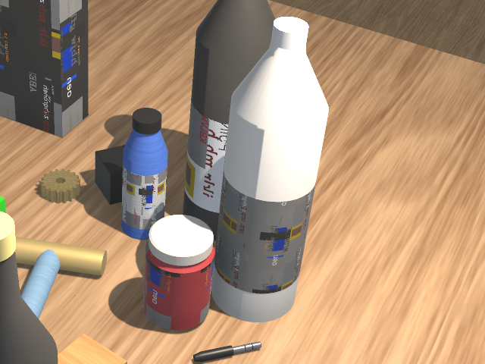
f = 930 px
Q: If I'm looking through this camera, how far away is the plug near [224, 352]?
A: 35 inches.
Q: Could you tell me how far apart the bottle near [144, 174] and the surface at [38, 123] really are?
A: 10 inches.
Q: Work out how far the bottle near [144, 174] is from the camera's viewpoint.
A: 38 inches.
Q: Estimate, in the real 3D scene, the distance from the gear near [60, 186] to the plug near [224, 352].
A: 12 inches.
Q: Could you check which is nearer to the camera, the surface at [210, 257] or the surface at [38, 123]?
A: The surface at [210, 257].
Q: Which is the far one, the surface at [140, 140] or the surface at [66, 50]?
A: The surface at [66, 50].
